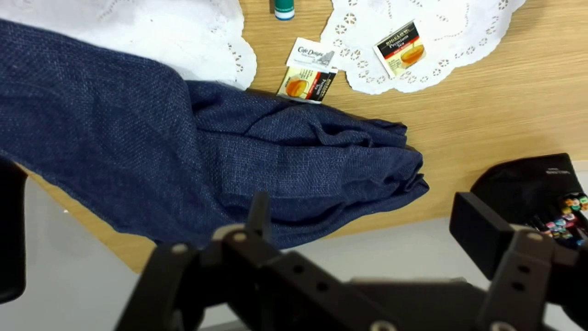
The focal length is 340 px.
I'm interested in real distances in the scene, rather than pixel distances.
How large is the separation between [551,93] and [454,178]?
24.1 cm

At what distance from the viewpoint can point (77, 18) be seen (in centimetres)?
30.3

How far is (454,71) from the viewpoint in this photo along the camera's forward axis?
46.1cm

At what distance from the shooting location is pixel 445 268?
84.5 centimetres

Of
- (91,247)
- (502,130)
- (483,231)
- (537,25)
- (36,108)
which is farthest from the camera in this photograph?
(91,247)

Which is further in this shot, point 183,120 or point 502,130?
point 502,130

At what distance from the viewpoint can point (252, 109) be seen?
398 mm

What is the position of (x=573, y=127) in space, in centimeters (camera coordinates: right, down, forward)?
(53.8, -7.6, 65.5)

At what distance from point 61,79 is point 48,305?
2.205ft

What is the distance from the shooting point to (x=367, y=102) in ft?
1.555

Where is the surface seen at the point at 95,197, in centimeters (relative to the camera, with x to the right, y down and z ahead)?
(-28.8, 4.6, 48.4)

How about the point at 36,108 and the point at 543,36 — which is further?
the point at 543,36

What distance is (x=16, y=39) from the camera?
300mm

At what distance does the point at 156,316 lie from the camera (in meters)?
0.081

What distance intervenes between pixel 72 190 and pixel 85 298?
0.442m

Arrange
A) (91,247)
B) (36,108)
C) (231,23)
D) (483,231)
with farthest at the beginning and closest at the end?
(91,247), (36,108), (231,23), (483,231)

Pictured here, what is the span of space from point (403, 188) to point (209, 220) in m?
0.362

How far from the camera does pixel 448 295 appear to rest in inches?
3.56

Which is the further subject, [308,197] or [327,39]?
[308,197]

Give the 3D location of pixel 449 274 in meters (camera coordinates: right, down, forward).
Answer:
(0.379, 0.270, 0.839)

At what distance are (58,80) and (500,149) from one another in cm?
72.1

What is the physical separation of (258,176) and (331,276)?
0.346 m

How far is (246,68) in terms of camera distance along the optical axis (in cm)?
38.0
